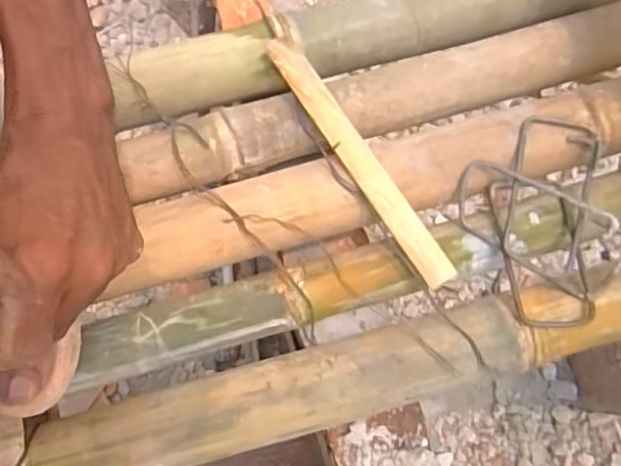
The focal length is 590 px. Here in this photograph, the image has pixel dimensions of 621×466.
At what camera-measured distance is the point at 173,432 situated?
43.5 cm

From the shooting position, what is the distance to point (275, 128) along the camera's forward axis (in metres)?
0.50

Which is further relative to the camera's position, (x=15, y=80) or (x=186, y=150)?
(x=186, y=150)

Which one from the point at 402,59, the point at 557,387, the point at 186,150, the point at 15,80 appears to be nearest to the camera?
the point at 15,80

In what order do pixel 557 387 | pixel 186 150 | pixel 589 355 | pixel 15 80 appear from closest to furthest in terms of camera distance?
1. pixel 15 80
2. pixel 186 150
3. pixel 589 355
4. pixel 557 387

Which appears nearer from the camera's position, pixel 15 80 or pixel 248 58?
pixel 15 80

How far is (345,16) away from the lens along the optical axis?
0.51 m

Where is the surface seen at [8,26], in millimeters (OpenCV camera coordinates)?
(-145, -100, 277)

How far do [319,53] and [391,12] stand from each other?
0.07 m

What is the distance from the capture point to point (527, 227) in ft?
1.56

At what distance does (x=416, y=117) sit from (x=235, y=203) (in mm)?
175

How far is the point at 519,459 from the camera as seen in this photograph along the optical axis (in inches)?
88.85

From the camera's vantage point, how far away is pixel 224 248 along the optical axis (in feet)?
1.54

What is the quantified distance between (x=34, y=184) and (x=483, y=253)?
1.107 feet

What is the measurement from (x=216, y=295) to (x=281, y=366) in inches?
2.98

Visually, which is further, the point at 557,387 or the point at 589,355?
the point at 557,387

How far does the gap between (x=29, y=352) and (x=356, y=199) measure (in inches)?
10.73

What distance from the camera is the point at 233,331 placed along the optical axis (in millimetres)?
463

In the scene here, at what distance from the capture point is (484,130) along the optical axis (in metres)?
0.47

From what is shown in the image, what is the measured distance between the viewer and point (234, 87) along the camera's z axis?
0.51 metres

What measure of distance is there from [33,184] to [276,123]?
0.25 m

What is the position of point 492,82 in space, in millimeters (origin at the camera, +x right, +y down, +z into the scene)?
(154, -128, 511)

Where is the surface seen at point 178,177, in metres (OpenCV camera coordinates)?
(-0.110, -0.046, 0.485)
